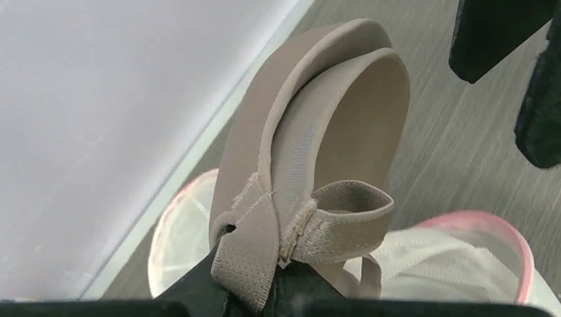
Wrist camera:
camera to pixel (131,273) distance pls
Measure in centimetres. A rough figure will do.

41 cm

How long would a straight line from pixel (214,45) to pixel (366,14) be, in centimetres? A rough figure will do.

17 cm

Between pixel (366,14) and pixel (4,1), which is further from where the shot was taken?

pixel (366,14)

